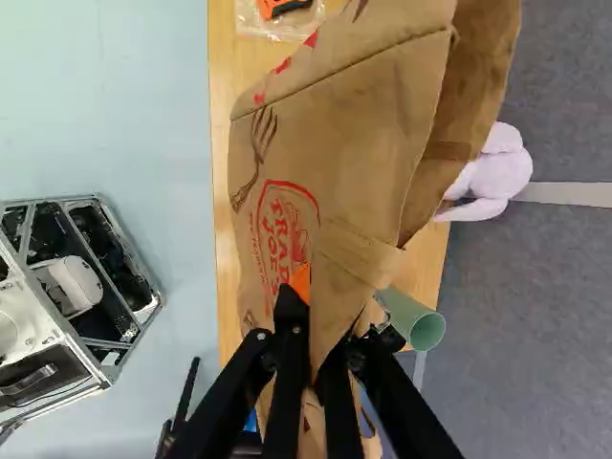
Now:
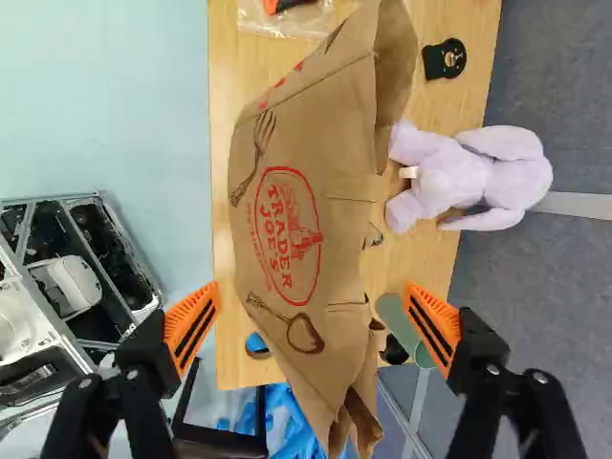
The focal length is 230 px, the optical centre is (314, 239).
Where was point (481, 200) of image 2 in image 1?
[468, 192]
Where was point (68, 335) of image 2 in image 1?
[72, 333]
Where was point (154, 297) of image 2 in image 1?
[153, 298]
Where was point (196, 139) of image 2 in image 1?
[192, 140]
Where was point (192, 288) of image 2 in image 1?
[192, 290]
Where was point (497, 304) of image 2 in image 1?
[486, 290]
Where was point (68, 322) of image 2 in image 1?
[71, 321]
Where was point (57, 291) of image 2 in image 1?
[59, 290]
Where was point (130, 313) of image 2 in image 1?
[131, 313]
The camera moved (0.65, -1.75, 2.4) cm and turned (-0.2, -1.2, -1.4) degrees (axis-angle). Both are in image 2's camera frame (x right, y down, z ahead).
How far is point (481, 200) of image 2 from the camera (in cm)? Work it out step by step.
Match in image 1: (468, 192)
Lens distortion: small
Without the rotation = (468, 192) rotated by (0.2, 1.2, 1.4) degrees = (476, 194)
Shift in y = 194 - 200 = -6 px, too small to triangulate
Depth by eye ≈ 47.0 cm
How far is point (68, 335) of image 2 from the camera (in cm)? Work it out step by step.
Match in image 1: (72, 333)
Lens distortion: too large to triangulate
Depth by eye ≈ 55.7 cm
